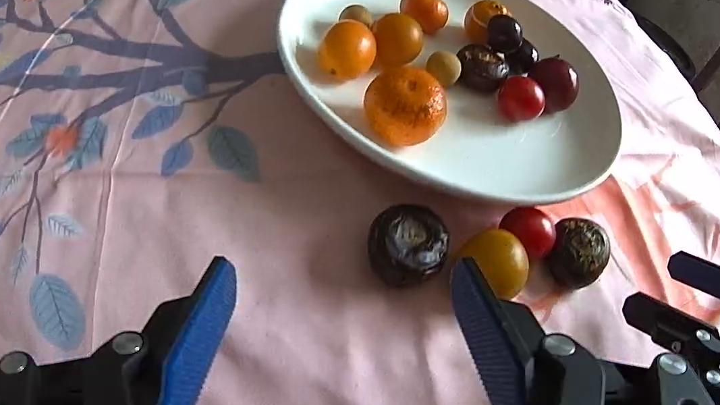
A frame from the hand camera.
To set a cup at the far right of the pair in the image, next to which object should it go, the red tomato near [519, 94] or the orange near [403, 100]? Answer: The red tomato.
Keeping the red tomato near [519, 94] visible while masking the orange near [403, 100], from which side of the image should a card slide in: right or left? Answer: Left.
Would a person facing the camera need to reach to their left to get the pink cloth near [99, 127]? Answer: No.
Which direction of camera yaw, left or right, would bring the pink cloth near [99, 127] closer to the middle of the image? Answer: Left.
